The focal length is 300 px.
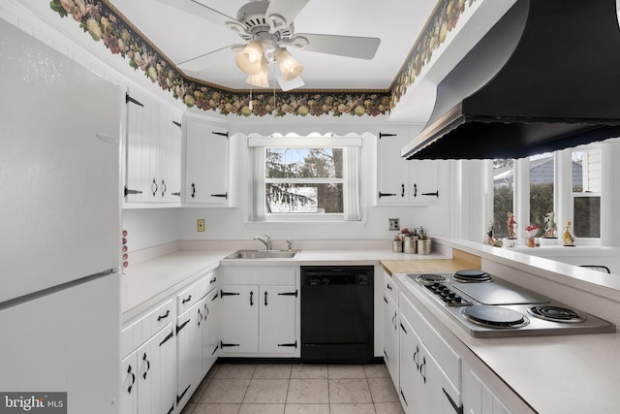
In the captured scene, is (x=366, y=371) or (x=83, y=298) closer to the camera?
(x=83, y=298)

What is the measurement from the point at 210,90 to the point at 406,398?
120 inches

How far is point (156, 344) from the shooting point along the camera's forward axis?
63.2 inches

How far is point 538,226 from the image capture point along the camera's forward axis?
3.22m

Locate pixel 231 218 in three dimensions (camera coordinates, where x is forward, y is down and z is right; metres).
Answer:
(3.21, 0.13, -0.85)

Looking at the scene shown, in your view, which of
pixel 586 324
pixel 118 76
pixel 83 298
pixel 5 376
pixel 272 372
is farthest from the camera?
pixel 272 372

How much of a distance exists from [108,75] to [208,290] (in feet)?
5.27

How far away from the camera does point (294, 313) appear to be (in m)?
2.54

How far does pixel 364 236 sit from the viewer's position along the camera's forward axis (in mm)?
3223

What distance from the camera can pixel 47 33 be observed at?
1.44 metres

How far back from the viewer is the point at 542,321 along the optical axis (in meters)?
1.14

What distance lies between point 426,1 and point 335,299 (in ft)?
7.21

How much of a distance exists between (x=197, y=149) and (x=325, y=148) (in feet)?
4.51

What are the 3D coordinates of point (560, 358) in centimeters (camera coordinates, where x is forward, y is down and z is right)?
(90, 46, 76)

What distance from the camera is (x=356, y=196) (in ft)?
10.7

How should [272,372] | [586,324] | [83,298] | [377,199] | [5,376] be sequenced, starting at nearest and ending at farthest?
1. [5,376]
2. [83,298]
3. [586,324]
4. [272,372]
5. [377,199]

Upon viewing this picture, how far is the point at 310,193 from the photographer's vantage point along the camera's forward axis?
133 inches

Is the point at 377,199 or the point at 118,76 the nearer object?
the point at 118,76

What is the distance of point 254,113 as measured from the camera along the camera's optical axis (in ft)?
10.1

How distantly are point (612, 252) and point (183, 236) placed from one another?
4.44m

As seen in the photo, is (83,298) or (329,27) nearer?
(83,298)

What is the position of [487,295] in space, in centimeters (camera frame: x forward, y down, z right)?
(151, 45, 90)

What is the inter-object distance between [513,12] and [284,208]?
101 inches
